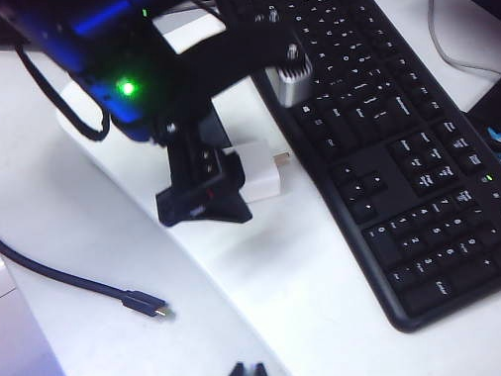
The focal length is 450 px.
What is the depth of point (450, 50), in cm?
49.8
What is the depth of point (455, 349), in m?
0.34
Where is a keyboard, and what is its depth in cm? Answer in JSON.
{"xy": [436, 221], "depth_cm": 36.3}
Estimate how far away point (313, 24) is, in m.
0.47
